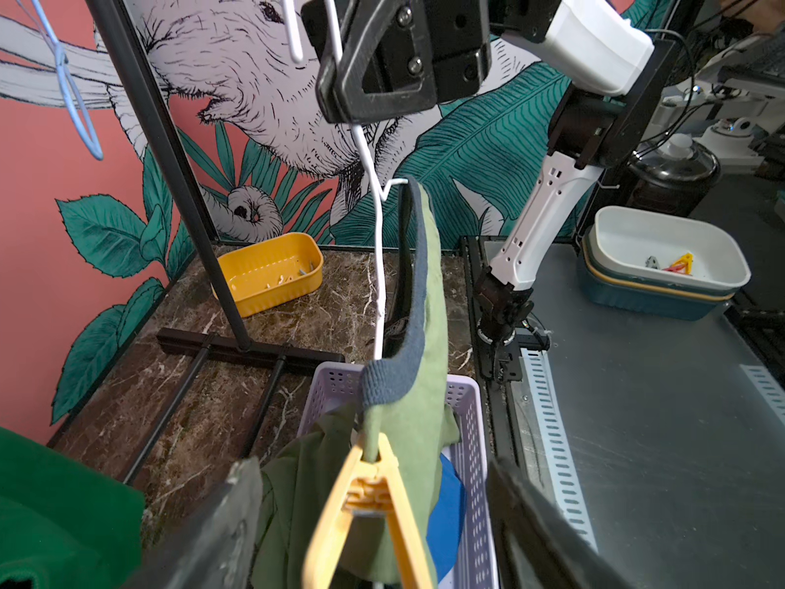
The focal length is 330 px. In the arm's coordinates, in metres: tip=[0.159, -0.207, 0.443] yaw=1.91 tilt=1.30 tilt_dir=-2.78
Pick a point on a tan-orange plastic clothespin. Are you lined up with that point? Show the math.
Tan-orange plastic clothespin: pixel (367, 505)
Where the gripper would land if lowered straight down: (372, 487)
Error right in the picture ≈ -0.002 m
Error up in the picture ≈ -0.005 m
Picture right, in the arm's axes = (cos(yaw), sin(yaw)) = (cos(1.91), sin(1.91)) = (-0.333, 0.943)
Picture up, in the arm's axes = (-sin(yaw), cos(yaw)) = (-0.943, -0.333)
Move = error right × picture right + error up × picture up = -0.002 × (-0.333, 0.943) + (-0.005) × (-0.943, -0.333) = (0.005, 0.000) m
Target = tip + move = (0.159, -0.207) + (0.005, 0.000) = (0.164, -0.207) m
Length of the move = √(0.005² + 0.000²) = 0.005 m
Lined up (within 0.02 m)? 0.005 < 0.02, so yes
